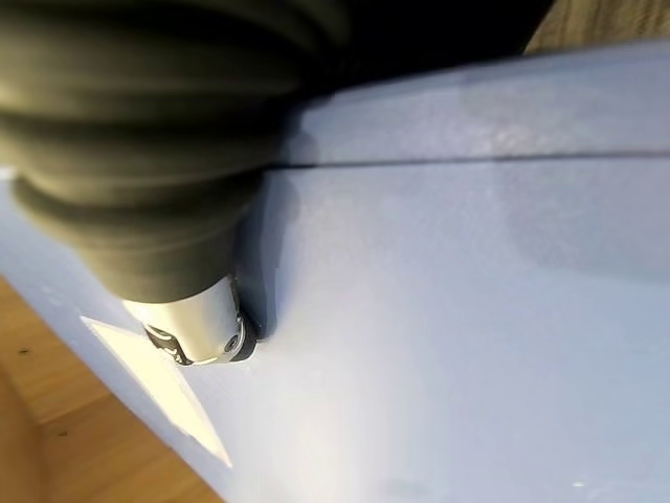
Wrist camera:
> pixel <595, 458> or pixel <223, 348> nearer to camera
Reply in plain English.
The nearer to the camera, of pixel <595, 458> and pixel <223, 348>, is pixel <595, 458>.
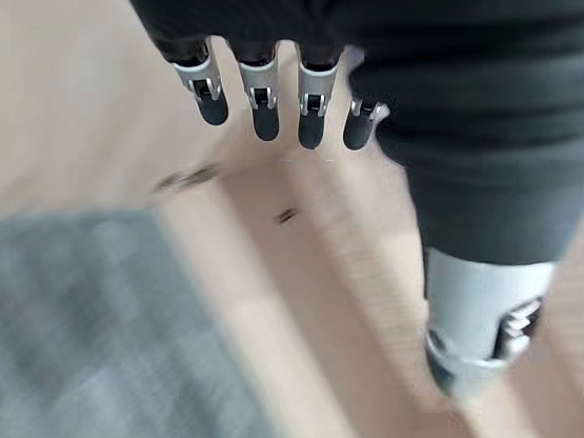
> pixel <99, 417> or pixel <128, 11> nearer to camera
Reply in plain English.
The nearer to the camera, of pixel <99, 417> and pixel <128, 11>, is pixel <128, 11>.
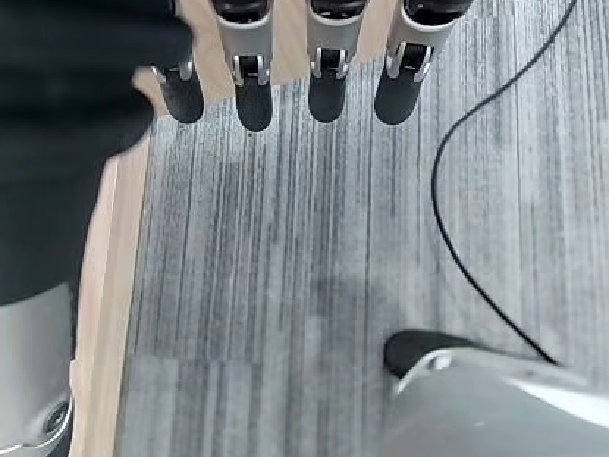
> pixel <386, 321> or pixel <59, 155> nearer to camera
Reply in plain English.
The nearer to the camera, of pixel <386, 321> and pixel <59, 155>, is pixel <59, 155>.
